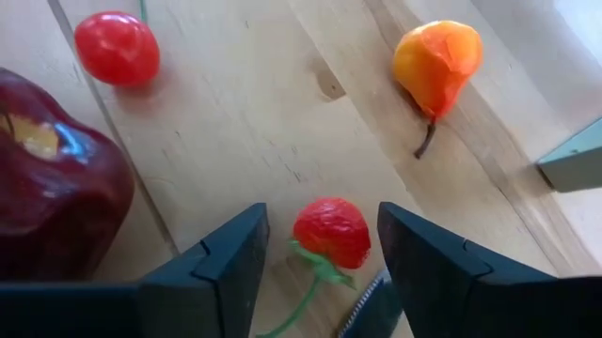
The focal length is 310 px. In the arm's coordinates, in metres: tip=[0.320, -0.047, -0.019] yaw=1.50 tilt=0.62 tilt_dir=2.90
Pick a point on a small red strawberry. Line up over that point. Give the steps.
Small red strawberry: at (331, 231)
Where the gripper would land: (329, 220)
Gap right in the picture ≈ -0.003 m
Gap up in the picture ≈ -0.005 m
Picture right, in the arm's axes = (cos(yaw), sin(yaw)) = (cos(1.50), sin(1.50)) = (0.071, 0.997)
Picture up, in the arm's axes = (-sin(yaw), cos(yaw)) = (-0.997, 0.071)
Move = gap right × picture right + gap up × picture up = -0.003 × (0.071, 0.997) + (-0.005) × (-0.997, 0.071) = (0.005, -0.003) m
New position = tip + move = (0.320, -0.047) + (0.005, -0.003) = (0.325, -0.050) m
Length of the move = √(0.005² + (-0.003)²) = 0.006 m
Lined up before the move (within 0.02 m)? 0.006 < 0.02, so yes
